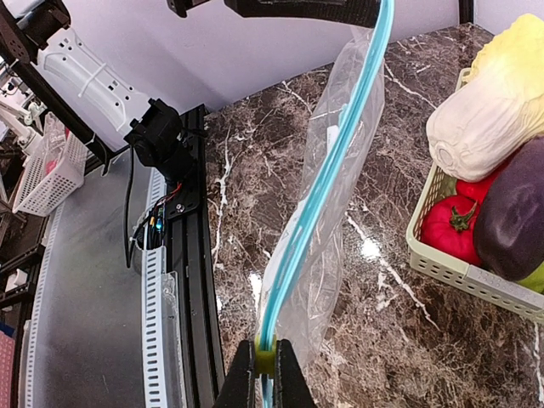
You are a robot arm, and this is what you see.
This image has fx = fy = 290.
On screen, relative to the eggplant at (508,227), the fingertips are lower.
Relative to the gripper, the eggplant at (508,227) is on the right.
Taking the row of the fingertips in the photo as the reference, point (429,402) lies below it.
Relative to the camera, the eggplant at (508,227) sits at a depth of 0.158 m.
